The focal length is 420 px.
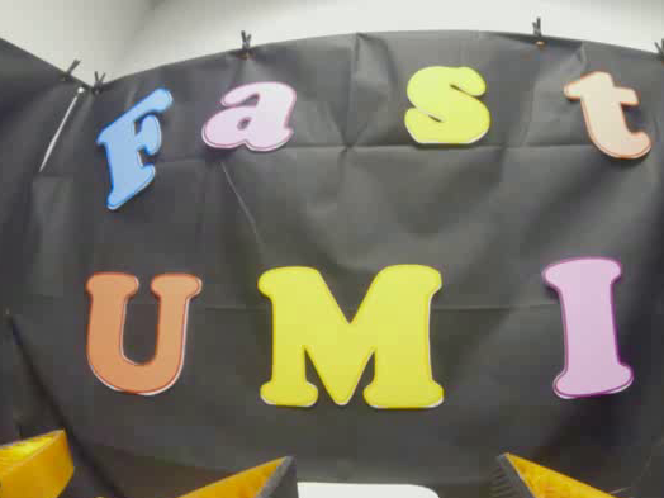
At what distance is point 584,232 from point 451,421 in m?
0.466

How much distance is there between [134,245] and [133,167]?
24.2 centimetres

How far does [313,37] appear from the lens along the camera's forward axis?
97.7 centimetres

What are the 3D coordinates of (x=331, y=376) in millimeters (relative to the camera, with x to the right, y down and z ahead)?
(-4, 248, 690)

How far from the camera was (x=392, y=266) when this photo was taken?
732 mm

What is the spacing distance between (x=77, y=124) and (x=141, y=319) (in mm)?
776

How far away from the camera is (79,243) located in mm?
899

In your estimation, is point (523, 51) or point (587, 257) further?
point (523, 51)

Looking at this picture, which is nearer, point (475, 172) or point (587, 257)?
point (587, 257)

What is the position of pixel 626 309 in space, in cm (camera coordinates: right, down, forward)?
(53.2, 10.5, 61.2)

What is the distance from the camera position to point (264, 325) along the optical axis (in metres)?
0.746

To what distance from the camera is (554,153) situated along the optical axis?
0.735 metres

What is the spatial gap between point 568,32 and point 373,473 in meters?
1.300

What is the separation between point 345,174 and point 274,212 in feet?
0.528

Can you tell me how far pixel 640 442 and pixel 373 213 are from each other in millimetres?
724

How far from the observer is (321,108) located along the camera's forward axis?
0.895 m

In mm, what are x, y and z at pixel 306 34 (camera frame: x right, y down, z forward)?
(-94, -683, 1022)

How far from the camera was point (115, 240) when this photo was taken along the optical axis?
87.9cm

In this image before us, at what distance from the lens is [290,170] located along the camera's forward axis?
0.838 metres

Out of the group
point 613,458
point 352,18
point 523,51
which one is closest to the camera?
point 613,458

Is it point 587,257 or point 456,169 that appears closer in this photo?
point 587,257

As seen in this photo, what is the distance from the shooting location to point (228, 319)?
76.2 centimetres

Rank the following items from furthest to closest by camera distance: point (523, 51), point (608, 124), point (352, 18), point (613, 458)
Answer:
point (352, 18) → point (523, 51) → point (608, 124) → point (613, 458)
